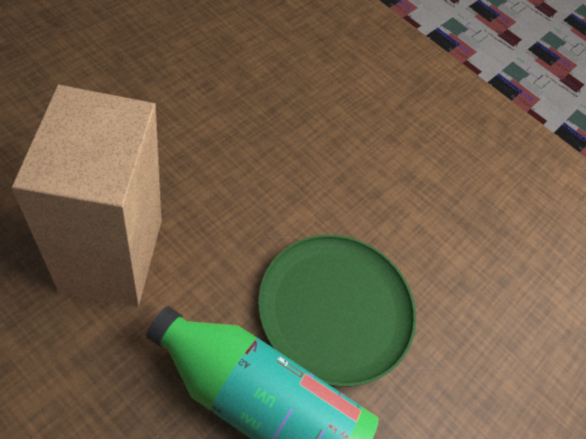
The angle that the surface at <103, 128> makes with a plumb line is 90°.
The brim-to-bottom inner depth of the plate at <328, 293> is 9 mm.
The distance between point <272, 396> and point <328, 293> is 140 mm.
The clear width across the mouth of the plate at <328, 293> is 140 mm.
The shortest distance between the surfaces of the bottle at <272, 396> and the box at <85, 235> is 30 mm.
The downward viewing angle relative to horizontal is 58°.
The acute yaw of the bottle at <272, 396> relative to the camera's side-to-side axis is 31°.
